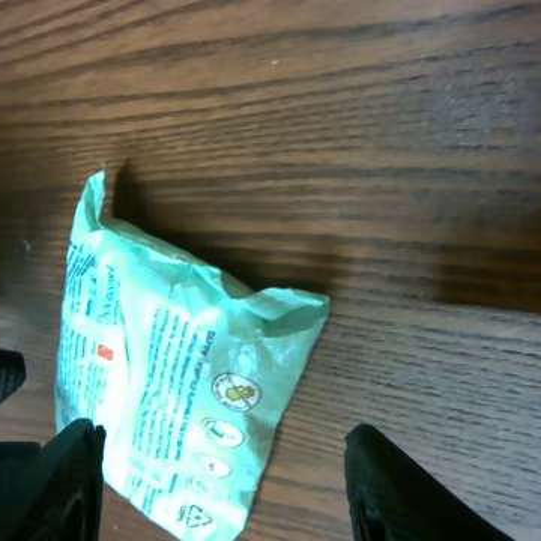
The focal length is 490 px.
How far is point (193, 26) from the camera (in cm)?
11.7
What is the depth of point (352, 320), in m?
0.125
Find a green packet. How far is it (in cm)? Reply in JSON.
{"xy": [185, 344], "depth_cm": 12.3}
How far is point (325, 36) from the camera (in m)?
0.102
